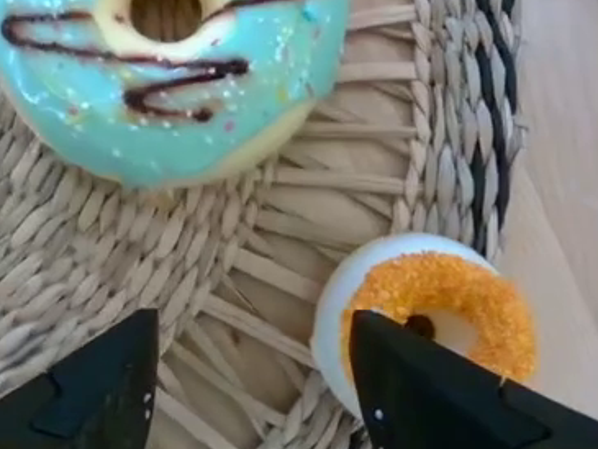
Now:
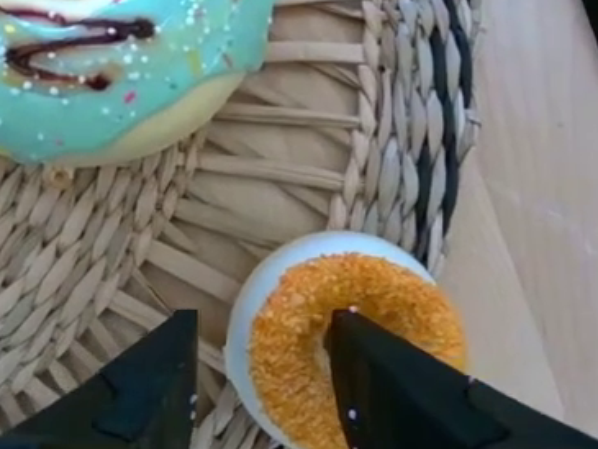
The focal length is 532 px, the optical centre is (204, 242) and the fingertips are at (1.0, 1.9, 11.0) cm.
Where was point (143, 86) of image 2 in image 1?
[240, 115]
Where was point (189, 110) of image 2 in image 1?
[277, 133]
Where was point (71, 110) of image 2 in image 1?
[180, 140]
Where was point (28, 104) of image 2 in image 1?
[143, 137]
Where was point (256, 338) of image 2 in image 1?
[344, 331]
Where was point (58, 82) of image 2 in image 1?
[169, 117]
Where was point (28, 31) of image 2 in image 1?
[142, 76]
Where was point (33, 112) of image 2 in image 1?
[148, 143]
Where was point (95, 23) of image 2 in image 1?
[197, 65]
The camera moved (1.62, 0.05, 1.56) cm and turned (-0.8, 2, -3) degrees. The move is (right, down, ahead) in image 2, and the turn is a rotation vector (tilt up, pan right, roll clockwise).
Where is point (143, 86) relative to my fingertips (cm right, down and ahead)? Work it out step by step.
In image 1: (240, 115)
Lens distortion: small
Without the rotation = (240, 115) rotated by (0.8, -2, 3) degrees = (228, 109)
Disparity in x = 228 - 143 = 85 px
Pixels from centre = 228 - 204 = 24 px
Depth = (focal length × move right - pixels from centre × move ahead) / disparity = (532 × 1.62 - 24 × 1.56) / 85 = (861.84 - 37.44) / 85 = 824.4 / 85 = 9.7 cm
Right of the camera = (x - centre x) × depth / focal length = (143 - 204) × 9.7 / 532 = -1.1 cm
Down from the camera = (y - centre y) × depth / focal length = (86 - 242) × 9.7 / 532 = -2.8 cm
Offset = (right, down, depth) - fingertips = (-1.1, -2.8, 9.7) - (1.0, 1.9, 11.0) = (-2.1, -4.7, -1.3) cm
Between the fingers? no
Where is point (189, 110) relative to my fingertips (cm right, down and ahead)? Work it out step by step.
In image 1: (277, 133)
Lens distortion: small
Without the rotation = (277, 133) rotated by (0.8, -2, 3) degrees = (264, 129)
Disparity in x = 264 - 189 = 75 px
Pixels from centre = 264 - 204 = 60 px
Depth = (focal length × move right - pixels from centre × move ahead) / disparity = (532 × 1.62 - 60 × 1.56) / 75 = (861.84 - 93.6) / 75 = 768.24 / 75 = 10.2 cm
Right of the camera = (x - centre x) × depth / focal length = (189 - 204) × 10.2 / 532 = -0.3 cm
Down from the camera = (y - centre y) × depth / focal length = (110 - 242) × 10.2 / 532 = -2.5 cm
Offset = (right, down, depth) - fingertips = (-0.3, -2.5, 10.2) - (1.0, 1.9, 11.0) = (-1.3, -4.4, -0.8) cm
Between the fingers? no
